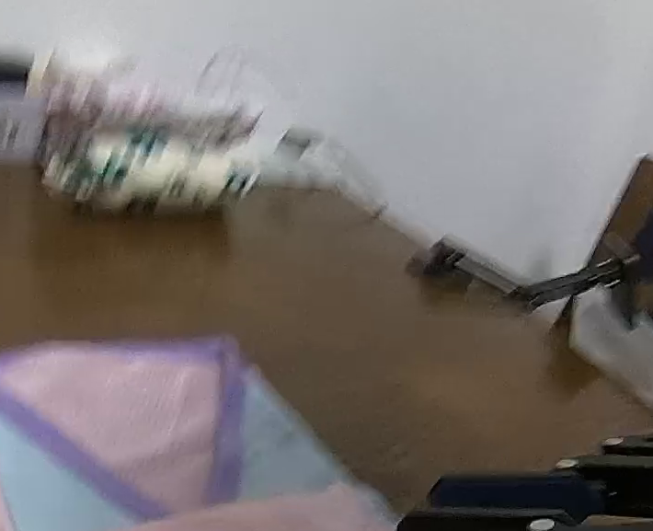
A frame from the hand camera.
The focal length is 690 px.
Taking depth into account, the surface at (329, 246) and the surface at (140, 21) are 0.326 m apart.
The surface at (251, 197) and the surface at (184, 248) are 0.191 m apart.
Subtracting the depth of the surface at (329, 246) from that of the surface at (140, 21) gives 0.089 m.
Between the surface at (613, 234) and the surface at (251, 197), the more distant from the lens is the surface at (613, 234).
The distance from the surface at (600, 426) to the surface at (613, 234) is 0.569 m.
The z-distance from the camera to the surface at (184, 248) is 0.489 m.
Between the surface at (600, 426) and the surface at (459, 156), the one more in the foreground is the surface at (600, 426).
